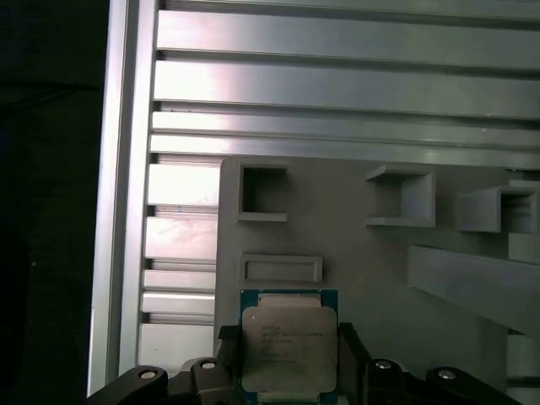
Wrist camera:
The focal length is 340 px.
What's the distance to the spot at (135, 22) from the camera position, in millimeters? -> approx. 256 mm
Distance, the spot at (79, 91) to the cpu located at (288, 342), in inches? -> approx. 47.1 in
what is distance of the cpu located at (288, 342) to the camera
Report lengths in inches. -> approx. 5.8 in
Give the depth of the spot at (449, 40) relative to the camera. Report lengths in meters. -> approx. 0.259 m
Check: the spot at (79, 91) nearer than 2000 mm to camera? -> yes
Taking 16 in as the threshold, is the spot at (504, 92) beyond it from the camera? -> no
